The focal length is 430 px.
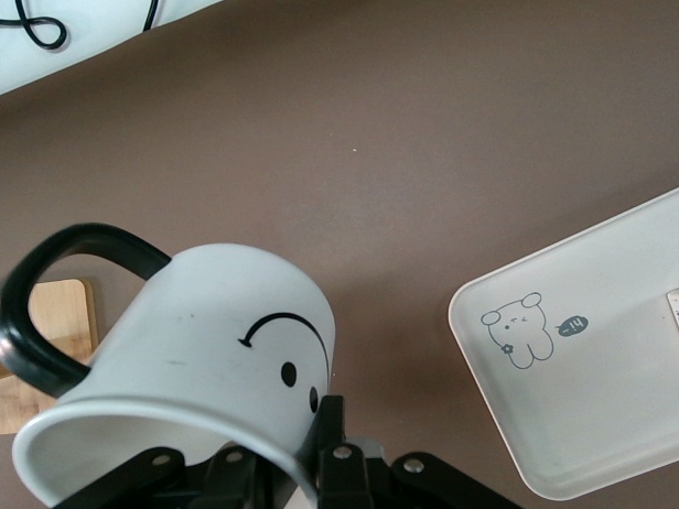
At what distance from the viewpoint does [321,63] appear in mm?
430

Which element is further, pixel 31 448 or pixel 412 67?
pixel 412 67

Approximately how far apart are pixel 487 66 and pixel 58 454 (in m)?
0.432

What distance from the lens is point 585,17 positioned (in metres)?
0.394

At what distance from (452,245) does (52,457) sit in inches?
13.72

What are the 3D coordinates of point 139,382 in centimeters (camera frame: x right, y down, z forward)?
(-5.3, 3.4, 11.3)

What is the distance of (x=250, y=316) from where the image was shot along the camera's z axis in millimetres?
142

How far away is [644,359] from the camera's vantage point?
383 mm

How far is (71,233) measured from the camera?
14.3 centimetres

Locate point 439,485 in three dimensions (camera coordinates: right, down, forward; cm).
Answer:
(2.4, 5.5, 10.1)

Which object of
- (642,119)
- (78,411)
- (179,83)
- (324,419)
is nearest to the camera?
(78,411)

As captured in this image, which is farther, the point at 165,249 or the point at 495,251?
the point at 165,249

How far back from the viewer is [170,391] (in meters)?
0.112

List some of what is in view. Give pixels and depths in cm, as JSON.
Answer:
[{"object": "cup", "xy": [206, 334], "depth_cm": 13.0}, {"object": "tray", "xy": [602, 388], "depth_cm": 38.8}]

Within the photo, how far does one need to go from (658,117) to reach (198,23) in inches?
18.01

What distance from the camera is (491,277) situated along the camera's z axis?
1.320 feet

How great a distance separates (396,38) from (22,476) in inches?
16.99

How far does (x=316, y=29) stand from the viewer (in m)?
0.431
